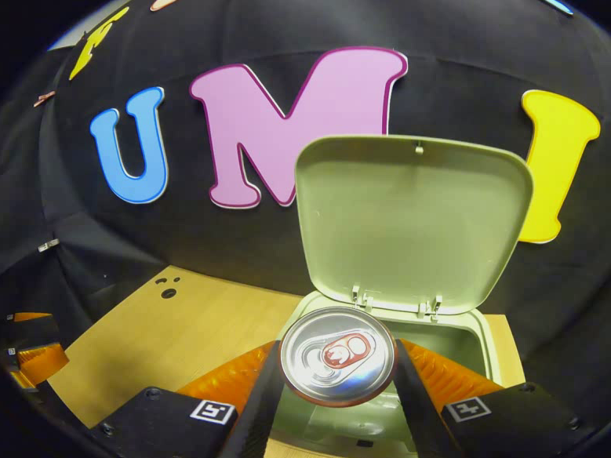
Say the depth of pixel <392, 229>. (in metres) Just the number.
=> 0.203
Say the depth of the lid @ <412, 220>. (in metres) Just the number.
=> 0.192
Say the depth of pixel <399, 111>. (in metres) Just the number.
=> 0.286
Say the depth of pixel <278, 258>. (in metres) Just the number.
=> 0.552
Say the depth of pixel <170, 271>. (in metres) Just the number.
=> 0.816
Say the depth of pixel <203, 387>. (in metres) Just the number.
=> 0.083
